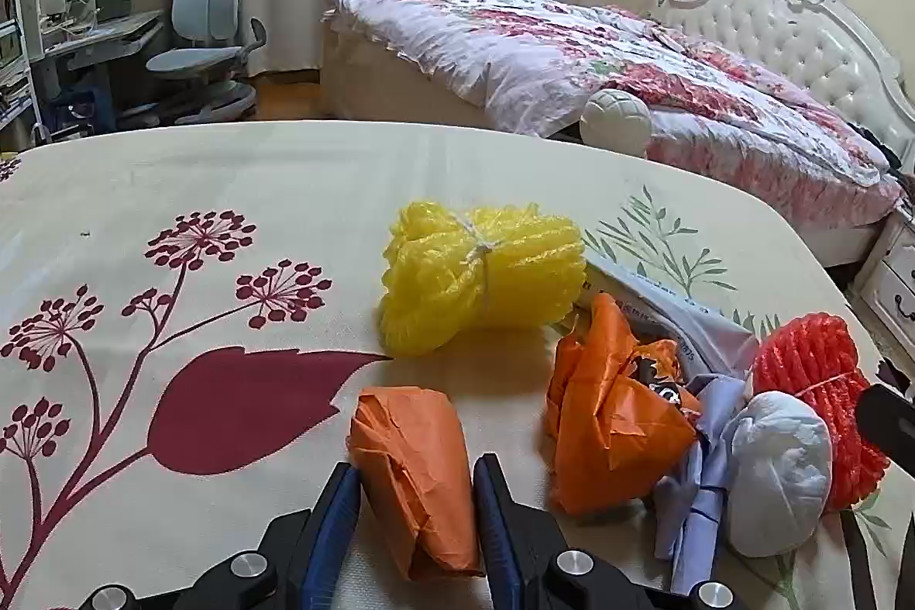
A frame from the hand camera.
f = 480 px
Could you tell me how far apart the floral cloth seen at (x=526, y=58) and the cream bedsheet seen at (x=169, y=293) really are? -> 0.607 m
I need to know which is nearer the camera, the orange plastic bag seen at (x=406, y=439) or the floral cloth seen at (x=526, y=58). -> The orange plastic bag
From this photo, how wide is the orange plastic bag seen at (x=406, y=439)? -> 0.026 m
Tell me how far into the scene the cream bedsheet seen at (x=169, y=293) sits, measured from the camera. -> 0.185 m
